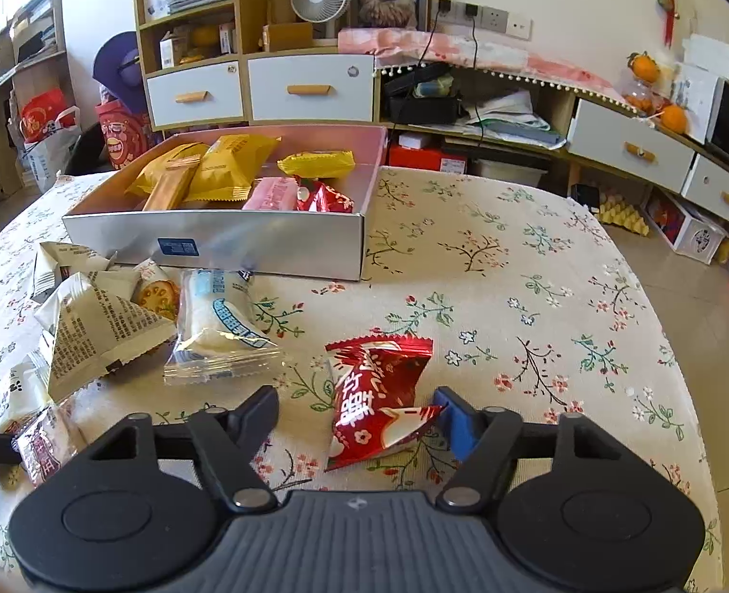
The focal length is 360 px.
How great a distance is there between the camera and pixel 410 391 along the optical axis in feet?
0.48

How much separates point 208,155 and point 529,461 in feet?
1.06

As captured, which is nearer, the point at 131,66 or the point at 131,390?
the point at 131,390

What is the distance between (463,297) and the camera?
8.59 inches

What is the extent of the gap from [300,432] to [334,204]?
0.14 metres

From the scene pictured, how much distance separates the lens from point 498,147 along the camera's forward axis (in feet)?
2.96

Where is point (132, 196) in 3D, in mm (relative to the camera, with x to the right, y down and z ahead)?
(-233, -104, 294)

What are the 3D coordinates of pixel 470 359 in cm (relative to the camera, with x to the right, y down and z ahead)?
(5.7, 3.3, 18.2)

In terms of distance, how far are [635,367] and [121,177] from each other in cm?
45.2

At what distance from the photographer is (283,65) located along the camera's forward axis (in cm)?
82.0

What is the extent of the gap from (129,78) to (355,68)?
0.82 m

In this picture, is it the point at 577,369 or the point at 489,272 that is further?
the point at 489,272

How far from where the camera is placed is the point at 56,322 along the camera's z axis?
138mm

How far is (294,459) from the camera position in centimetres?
13.8

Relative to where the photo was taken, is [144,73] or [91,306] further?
[144,73]

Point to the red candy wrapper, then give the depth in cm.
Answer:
(383, 397), 13.1 cm

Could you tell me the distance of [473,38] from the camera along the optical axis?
2.550ft

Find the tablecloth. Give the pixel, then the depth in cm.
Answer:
(526, 273), 24.0 cm

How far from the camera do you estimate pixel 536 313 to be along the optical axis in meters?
0.21
